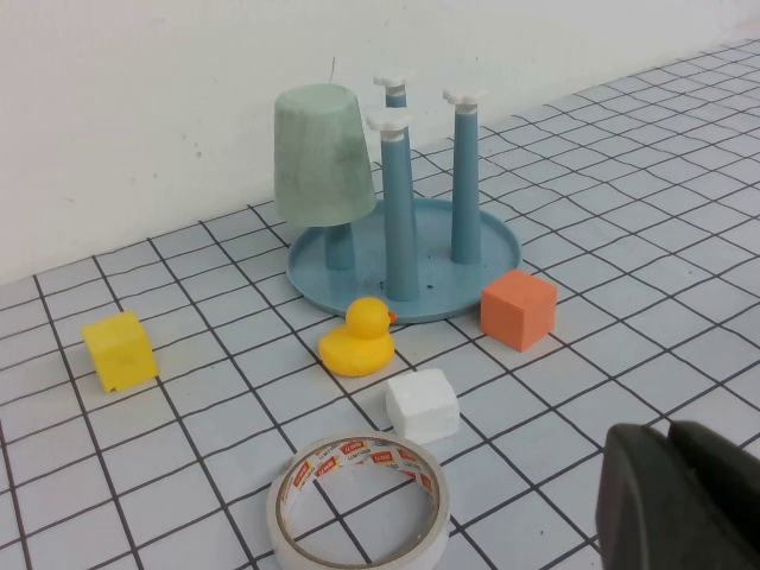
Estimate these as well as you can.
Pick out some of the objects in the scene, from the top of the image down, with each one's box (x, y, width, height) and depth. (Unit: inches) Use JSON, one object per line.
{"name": "light green cup", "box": [274, 84, 101, 143], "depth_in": 21.0}
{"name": "blue cup drying rack", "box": [287, 93, 234, 230], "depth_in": 23.9}
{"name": "orange cube", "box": [481, 270, 76, 82], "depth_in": 18.5}
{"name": "yellow rubber duck", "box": [318, 297, 77, 81], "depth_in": 18.7}
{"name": "yellow cube", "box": [82, 312, 76, 80], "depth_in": 18.6}
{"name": "white cube", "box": [386, 369, 74, 75], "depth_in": 16.2}
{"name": "white tape roll", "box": [266, 432, 184, 138], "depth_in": 16.1}

